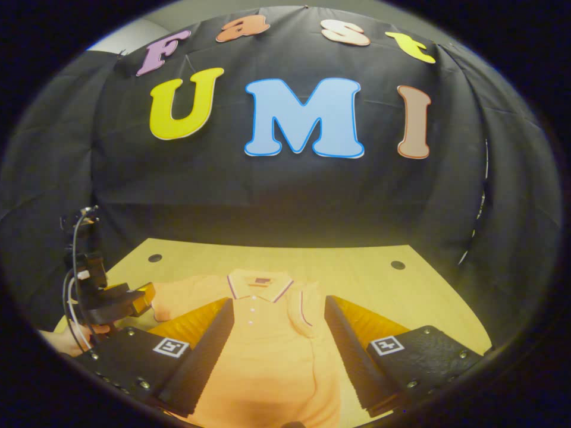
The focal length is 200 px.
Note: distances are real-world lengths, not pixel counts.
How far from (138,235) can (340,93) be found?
985 millimetres

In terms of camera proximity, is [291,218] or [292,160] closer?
[292,160]

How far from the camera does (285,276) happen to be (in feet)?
1.626

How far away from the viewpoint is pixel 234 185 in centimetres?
56.9

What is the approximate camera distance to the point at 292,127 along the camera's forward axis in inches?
19.50

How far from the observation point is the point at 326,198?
0.583 m

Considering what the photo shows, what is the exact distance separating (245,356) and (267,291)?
0.204 m

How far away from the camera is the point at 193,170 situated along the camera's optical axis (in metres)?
0.552

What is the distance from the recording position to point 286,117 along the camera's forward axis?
0.485 meters

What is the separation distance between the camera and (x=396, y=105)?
16.84 inches

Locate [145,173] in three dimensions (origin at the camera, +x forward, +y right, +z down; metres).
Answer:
(0.547, -0.516, -0.175)

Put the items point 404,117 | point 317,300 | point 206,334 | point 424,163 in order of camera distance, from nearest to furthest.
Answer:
point 206,334
point 317,300
point 404,117
point 424,163

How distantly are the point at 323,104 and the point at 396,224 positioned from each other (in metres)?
0.529

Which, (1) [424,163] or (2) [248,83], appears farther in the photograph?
(1) [424,163]

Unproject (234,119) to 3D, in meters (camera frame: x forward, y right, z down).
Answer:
(0.494, -0.150, -0.328)

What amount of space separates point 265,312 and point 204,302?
145 millimetres

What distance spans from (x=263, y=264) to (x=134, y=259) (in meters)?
0.462

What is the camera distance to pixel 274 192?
1.894 ft

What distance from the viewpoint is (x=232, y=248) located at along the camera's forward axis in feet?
2.070

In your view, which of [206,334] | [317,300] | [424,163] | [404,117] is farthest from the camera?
[424,163]

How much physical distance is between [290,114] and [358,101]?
0.701 feet

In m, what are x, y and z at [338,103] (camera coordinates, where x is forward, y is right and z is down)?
(0.450, 0.158, -0.368)

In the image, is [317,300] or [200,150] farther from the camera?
[200,150]
